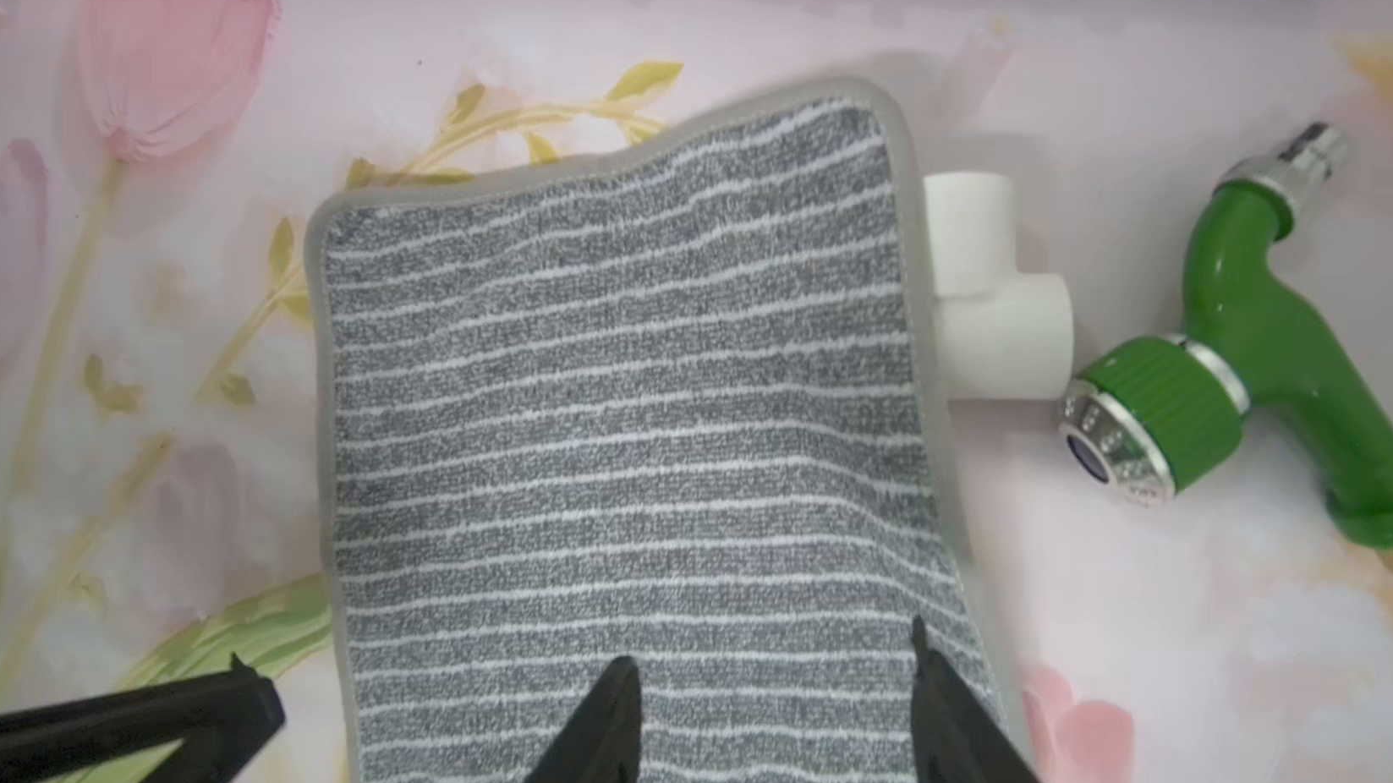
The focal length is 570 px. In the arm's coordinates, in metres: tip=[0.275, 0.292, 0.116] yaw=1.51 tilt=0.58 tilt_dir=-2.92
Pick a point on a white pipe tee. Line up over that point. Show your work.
White pipe tee: at (987, 289)
Going straight down, the gripper lands at: (828, 553)
Error right in the picture ≈ 0.047 m
Error up in the picture ≈ 0.075 m
Picture right, in the arm's axes = (cos(yaw), sin(yaw)) = (cos(1.51), sin(1.51)) = (0.061, 0.998)
Picture up, in the arm's axes = (-sin(yaw), cos(yaw)) = (-0.998, 0.061)
Move = error right × picture right + error up × picture up = 0.047 × (0.061, 0.998) + 0.075 × (-0.998, 0.061) = (-0.072, 0.051) m
Goal = tip + move = (0.275, 0.292) + (-0.072, 0.051) = (0.203, 0.343) m
Distance to move = √((-0.072)² + 0.051²) = 0.088 m
Lined up to begin with (within 0.02 m)? 0.088 ≥ 0.02, so no
